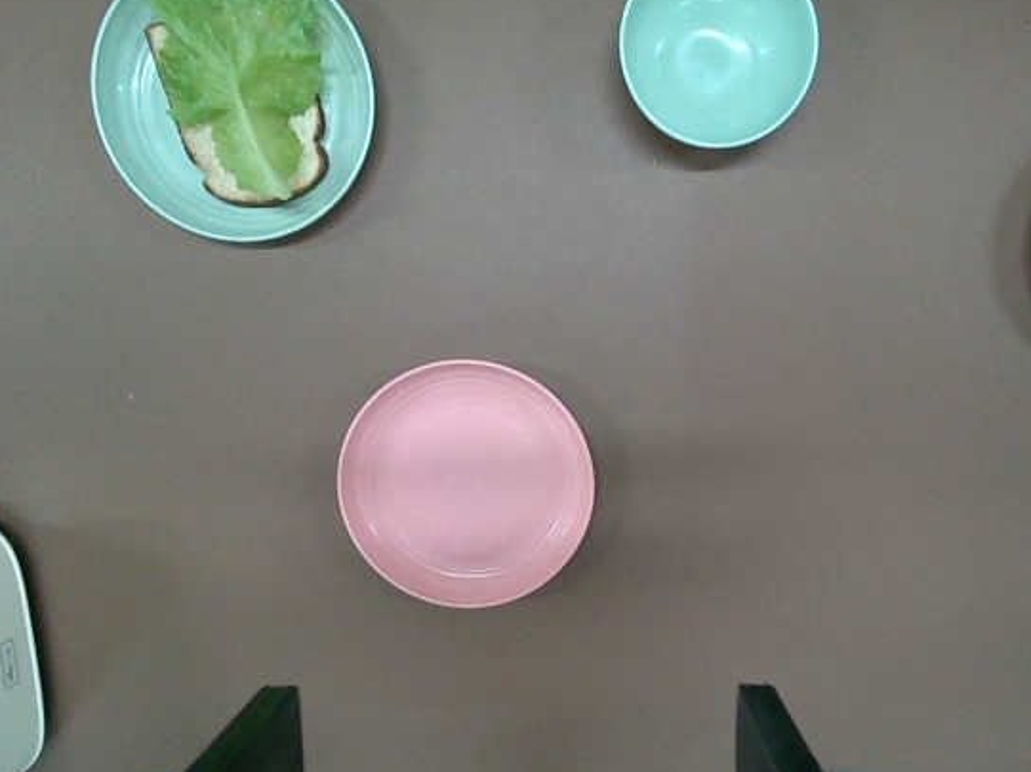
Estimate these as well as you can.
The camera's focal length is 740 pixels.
More than 50 centimetres wide: is that true of the pink plate at <467, 481>?
No.

how far away is the pink plate at <467, 481> from the camera in this shot
(in centimeters) No need to be exact. Reply in plain English.
About 59 centimetres from the camera.

Depth reading at the blue plate at <721, 40>? (in centimeters) No need to be exact. Reply in plain English.
About 53 centimetres from the camera.

